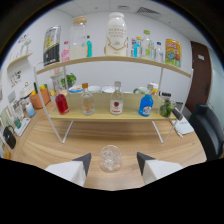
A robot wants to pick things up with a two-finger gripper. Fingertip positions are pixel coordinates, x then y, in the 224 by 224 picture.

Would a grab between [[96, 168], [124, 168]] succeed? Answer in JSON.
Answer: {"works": false, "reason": "slips"}

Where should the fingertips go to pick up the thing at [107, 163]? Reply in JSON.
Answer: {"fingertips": [[96, 159], [124, 159]]}

